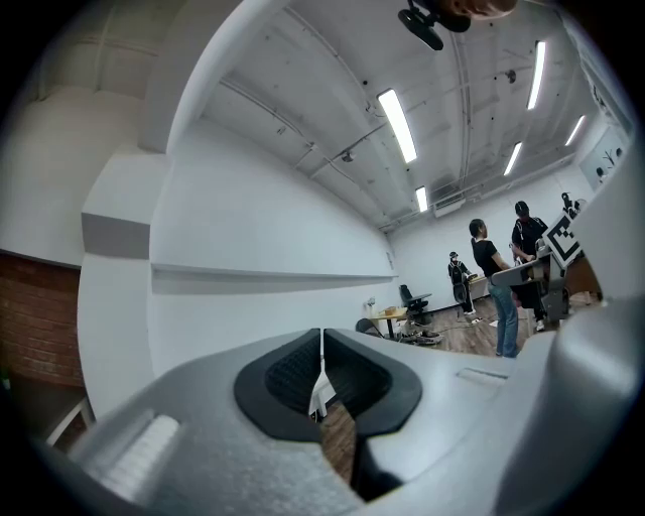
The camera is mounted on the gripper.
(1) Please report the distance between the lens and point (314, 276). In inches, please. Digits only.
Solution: 72.9
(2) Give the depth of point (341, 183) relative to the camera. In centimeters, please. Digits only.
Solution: 269.9
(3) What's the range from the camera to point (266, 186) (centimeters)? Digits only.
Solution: 150.8
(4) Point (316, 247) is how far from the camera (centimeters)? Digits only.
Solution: 183.3
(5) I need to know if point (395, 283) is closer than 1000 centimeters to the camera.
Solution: yes
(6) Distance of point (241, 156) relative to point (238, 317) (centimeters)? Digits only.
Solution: 158.4
